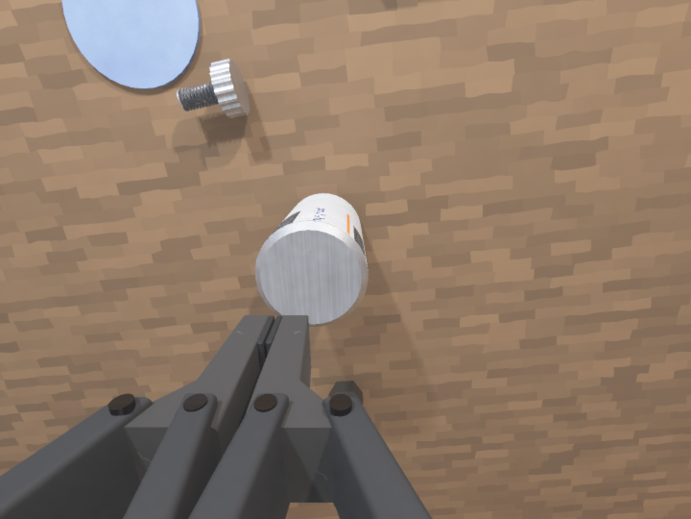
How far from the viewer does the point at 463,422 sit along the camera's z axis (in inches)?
14.91

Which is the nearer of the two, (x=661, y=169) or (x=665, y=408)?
(x=661, y=169)

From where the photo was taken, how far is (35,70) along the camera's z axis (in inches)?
10.60

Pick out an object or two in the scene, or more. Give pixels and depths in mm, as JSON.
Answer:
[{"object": "coaster", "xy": [135, 37], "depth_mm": 258}, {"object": "bolt", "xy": [225, 90], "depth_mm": 239}, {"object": "can", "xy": [315, 261], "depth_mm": 190}]

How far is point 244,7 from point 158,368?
1.130 feet

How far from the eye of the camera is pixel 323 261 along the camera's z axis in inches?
7.48

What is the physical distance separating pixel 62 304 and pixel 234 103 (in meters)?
0.27

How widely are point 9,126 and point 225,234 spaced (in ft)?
0.64

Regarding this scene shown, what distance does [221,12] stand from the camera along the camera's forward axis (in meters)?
0.26

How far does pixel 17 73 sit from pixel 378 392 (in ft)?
1.40

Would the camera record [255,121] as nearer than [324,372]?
Yes

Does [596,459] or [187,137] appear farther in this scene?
[596,459]

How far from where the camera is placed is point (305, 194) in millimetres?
299

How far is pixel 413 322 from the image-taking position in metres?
0.34

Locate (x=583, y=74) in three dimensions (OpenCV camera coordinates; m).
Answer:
(0.189, -0.146, 0.268)

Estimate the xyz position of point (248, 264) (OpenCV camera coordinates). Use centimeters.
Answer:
(-9.2, 0.5, 32.0)

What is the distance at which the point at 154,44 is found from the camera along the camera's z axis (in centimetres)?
26.0

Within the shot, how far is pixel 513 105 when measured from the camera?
27.5cm
